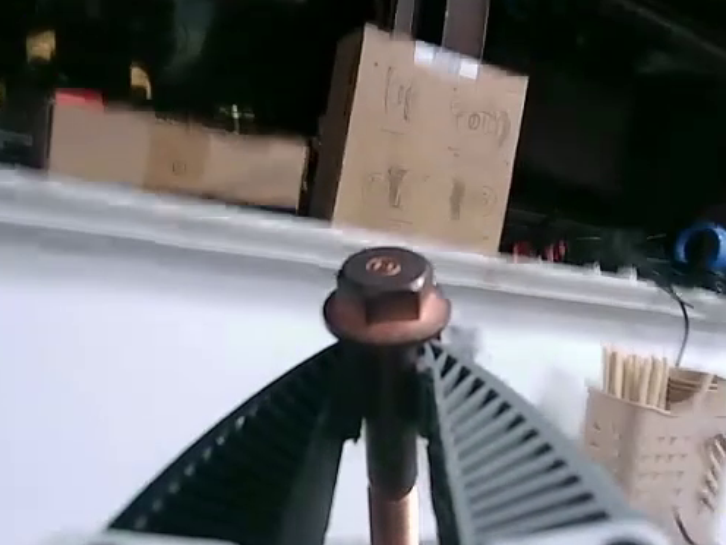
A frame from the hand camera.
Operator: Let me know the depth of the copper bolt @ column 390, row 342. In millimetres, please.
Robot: 118 mm.
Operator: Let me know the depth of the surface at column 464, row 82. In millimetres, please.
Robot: 796 mm.
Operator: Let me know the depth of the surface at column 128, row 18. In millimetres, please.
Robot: 857 mm.
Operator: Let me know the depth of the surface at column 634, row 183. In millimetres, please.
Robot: 1272 mm.
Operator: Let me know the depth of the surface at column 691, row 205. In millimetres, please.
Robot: 1335 mm.
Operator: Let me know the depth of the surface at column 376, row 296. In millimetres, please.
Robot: 117 mm.
